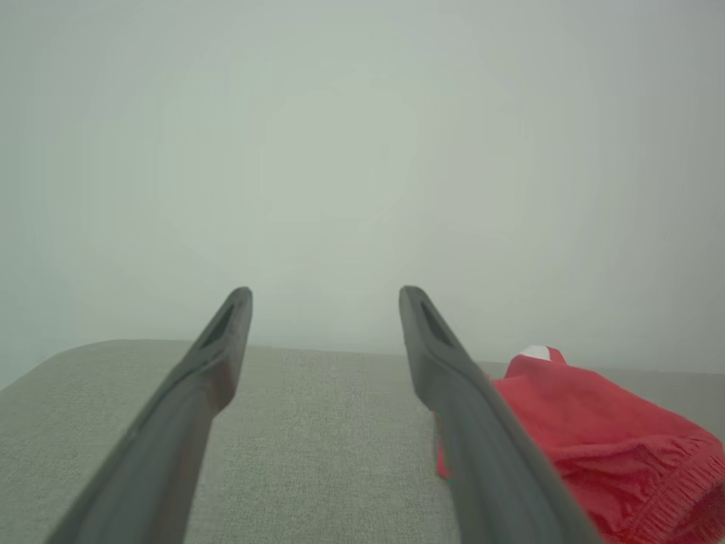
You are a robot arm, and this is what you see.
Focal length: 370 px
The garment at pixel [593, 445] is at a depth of 9.0 inches.
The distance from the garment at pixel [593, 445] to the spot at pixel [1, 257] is 33.1 inches.
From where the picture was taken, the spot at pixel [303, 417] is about 13.3 inches away.
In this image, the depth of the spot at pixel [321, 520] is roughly 9.5 inches.
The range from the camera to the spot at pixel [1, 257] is 21.8 inches.
